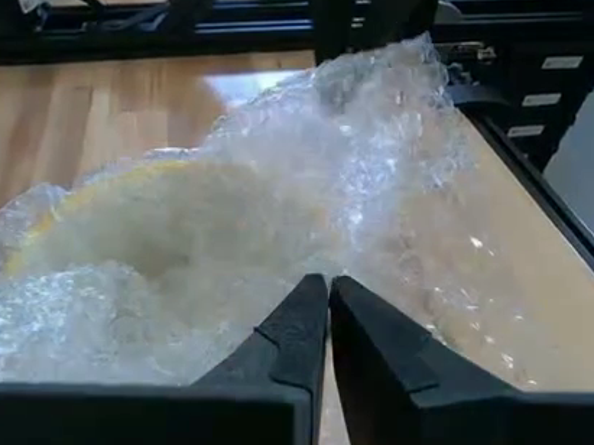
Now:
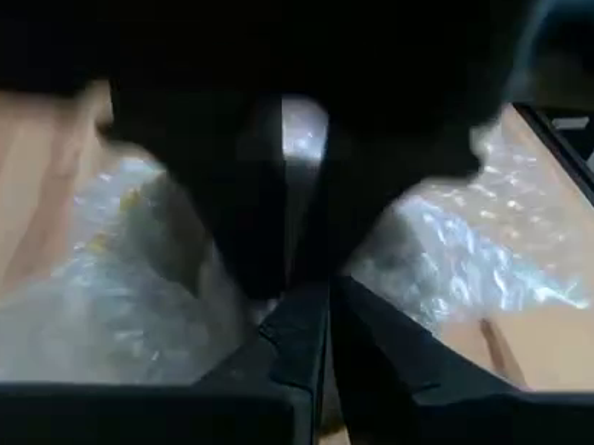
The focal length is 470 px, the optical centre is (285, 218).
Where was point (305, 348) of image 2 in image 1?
on the gripper
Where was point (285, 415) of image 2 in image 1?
on the gripper
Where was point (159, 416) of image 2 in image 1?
on the gripper
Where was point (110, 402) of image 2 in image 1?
on the gripper
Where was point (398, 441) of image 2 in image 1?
on the gripper
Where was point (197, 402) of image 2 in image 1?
on the gripper
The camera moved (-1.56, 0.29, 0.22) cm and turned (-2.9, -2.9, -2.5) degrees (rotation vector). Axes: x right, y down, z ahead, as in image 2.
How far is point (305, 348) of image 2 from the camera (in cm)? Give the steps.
In image 1: it moves with the camera, so can't triangulate
Depth by eye ≈ 7.0 cm
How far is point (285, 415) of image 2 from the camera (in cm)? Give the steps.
In image 1: it moves with the camera, so can't triangulate
Depth by eye ≈ 3.5 cm
